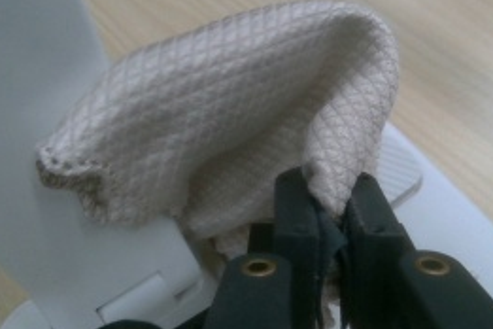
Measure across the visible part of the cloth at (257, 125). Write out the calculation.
Physical size ≈ 7.0 cm
Edges: (76, 192), (397, 75)
Size in the image = √((397 - 76)² + (192 - 75)²) = 342 px
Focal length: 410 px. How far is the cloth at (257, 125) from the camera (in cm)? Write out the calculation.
Distance = focal length × physical size / size in the image = 410 × 7.0 / 342 = 8.4 cm
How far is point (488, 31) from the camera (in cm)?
26.3
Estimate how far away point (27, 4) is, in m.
0.073
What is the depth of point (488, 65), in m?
0.244
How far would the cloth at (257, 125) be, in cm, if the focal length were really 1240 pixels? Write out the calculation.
Distance = focal length × physical size / size in the image = 1240 × 7.0 / 342 = 25.4 cm
